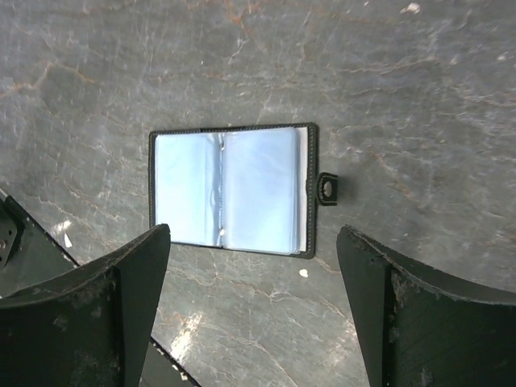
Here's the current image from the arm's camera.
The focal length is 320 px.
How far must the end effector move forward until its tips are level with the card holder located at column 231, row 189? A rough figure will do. Approx. 0.09 m.
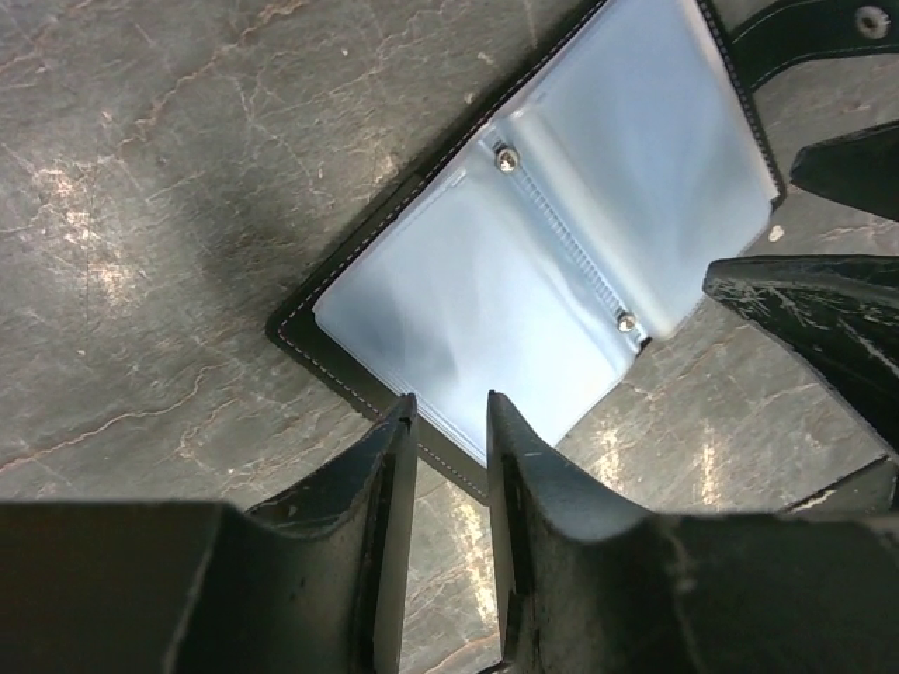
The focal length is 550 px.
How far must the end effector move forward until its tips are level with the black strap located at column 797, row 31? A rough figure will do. Approx. 0.09 m.
